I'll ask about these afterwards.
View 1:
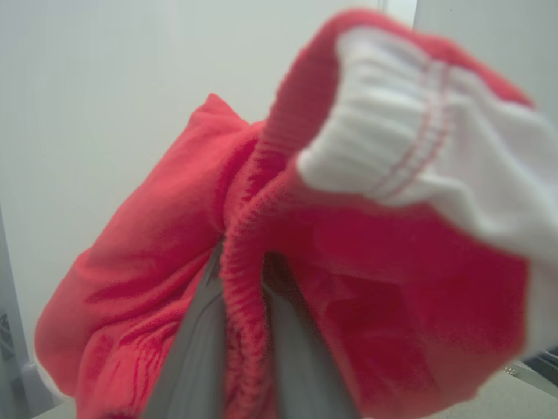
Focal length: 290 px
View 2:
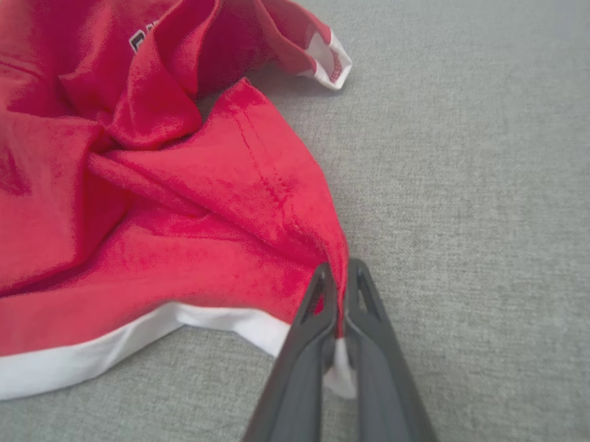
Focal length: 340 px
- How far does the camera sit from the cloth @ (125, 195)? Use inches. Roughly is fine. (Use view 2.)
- About 6 inches.
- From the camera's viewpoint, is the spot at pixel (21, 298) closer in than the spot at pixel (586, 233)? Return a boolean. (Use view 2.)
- False
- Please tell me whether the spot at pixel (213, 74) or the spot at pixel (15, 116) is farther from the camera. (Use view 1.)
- The spot at pixel (213, 74).
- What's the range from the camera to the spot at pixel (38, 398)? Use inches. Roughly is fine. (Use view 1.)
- About 19 inches.
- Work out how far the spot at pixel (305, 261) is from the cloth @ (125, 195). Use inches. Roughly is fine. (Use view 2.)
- About 3 inches.
